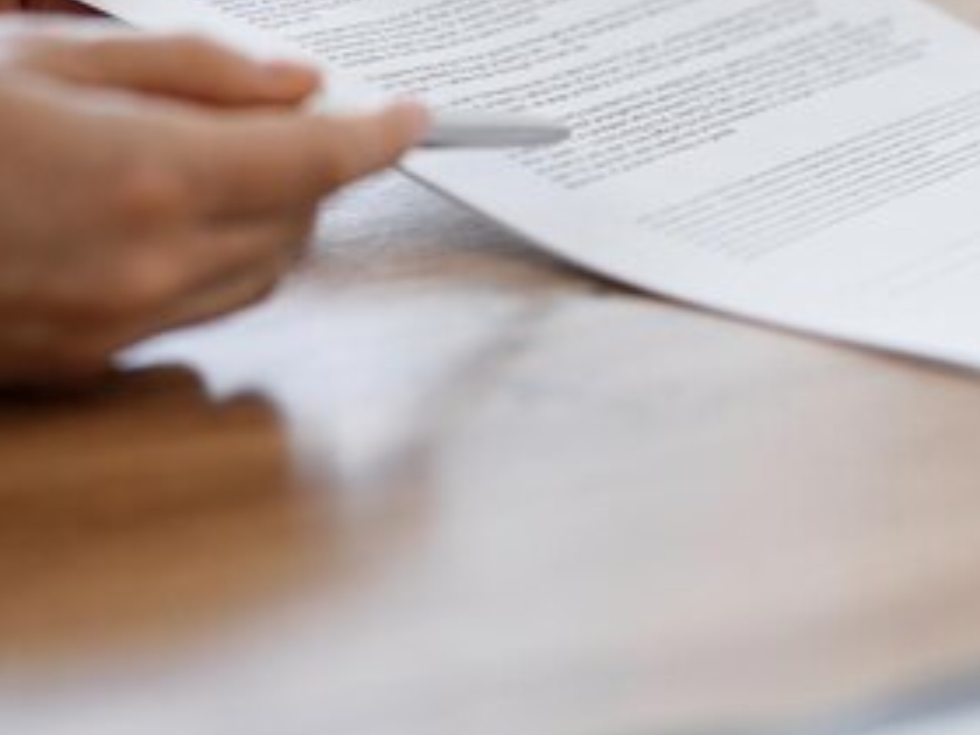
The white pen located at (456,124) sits 79cm from the camera.
